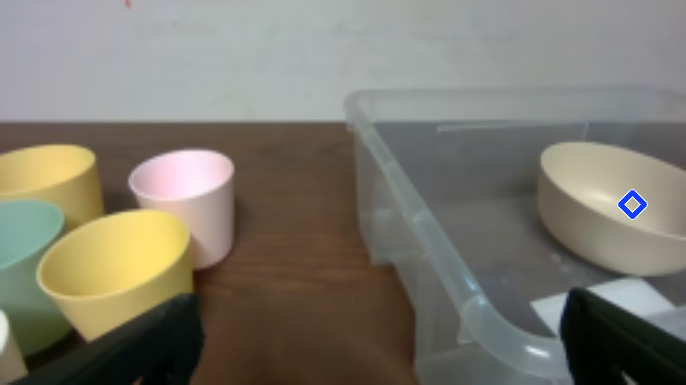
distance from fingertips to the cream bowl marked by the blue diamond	398mm
